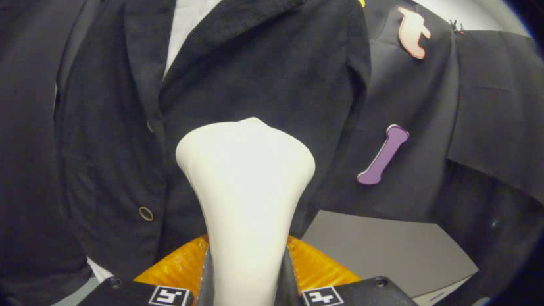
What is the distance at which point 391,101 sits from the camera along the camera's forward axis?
703mm

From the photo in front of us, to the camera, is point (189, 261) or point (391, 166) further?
point (391, 166)

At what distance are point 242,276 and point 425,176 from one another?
1056mm

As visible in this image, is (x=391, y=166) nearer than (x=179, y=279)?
No

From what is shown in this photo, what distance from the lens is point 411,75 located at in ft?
2.16

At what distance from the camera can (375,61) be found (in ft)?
2.10

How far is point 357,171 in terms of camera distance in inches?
32.41

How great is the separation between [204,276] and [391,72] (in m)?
0.86

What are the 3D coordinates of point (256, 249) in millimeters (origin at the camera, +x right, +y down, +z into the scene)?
(-8, 62, 106)

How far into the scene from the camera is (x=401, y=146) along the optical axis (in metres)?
0.78

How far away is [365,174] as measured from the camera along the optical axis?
841 millimetres

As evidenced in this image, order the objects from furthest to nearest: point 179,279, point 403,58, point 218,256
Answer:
point 403,58, point 218,256, point 179,279

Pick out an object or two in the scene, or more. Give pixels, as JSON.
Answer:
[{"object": "white garment steamer", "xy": [247, 187]}, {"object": "black jacket", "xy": [247, 62]}, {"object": "round button", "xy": [146, 213]}]

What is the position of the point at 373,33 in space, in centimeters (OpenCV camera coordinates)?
(40.2, -51.0, 60.7)

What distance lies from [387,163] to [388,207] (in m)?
0.27

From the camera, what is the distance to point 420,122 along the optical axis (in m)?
0.74

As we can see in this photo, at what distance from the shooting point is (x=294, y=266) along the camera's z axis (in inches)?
3.81

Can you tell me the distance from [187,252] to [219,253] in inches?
0.76
